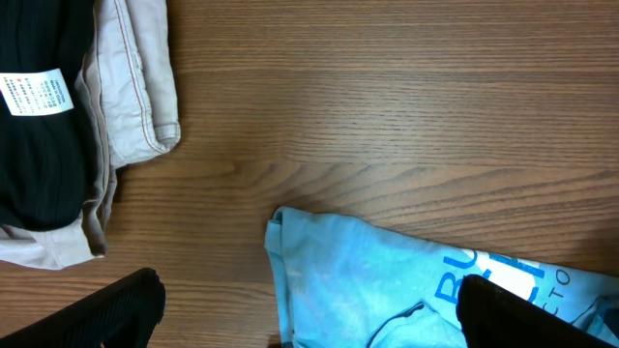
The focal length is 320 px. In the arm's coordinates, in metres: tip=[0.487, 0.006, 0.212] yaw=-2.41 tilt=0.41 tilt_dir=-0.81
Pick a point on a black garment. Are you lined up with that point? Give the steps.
Black garment: at (48, 158)
Where the gripper would land: (311, 198)
Offset right in the picture ~ -0.176 m
Offset up in the picture ~ 0.037 m
Picture right, in the arm's axes = (cos(yaw), sin(yaw)) = (cos(-2.41), sin(-2.41)) = (-0.744, -0.668)
Picture up, in the arm's axes = (-sin(yaw), cos(yaw)) = (0.668, -0.744)
Move = offset right * picture right + offset up * picture up = -0.176 * (-0.744, -0.668) + 0.037 * (0.668, -0.744) = (0.156, 0.090) m
New position = tip + move = (0.487, 0.006) + (0.156, 0.090) = (0.643, 0.096) m
Length of the move = sqrt(0.156**2 + 0.090**2) = 0.180 m
Lined up (within 0.02 m)? 0.180 >= 0.02, so no
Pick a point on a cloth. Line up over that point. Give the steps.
Cloth: at (358, 272)
Where the gripper would land: (311, 198)
Offset right in the picture ~ 0.044 m
Offset up in the picture ~ -0.065 m
Picture right, in the arm's axes = (cos(yaw), sin(yaw)) = (cos(-2.41), sin(-2.41)) = (-0.744, -0.668)
Picture up, in the arm's axes = (-sin(yaw), cos(yaw)) = (0.668, -0.744)
Move = offset right * picture right + offset up * picture up = 0.044 * (-0.744, -0.668) + (-0.065) * (0.668, -0.744) = (-0.076, 0.019) m
New position = tip + move = (0.487, 0.006) + (-0.076, 0.019) = (0.411, 0.025) m
Length of the move = sqrt((-0.076)**2 + 0.019**2) = 0.078 m
Lined up to begin with (within 0.02 m)? 0.078 >= 0.02, so no
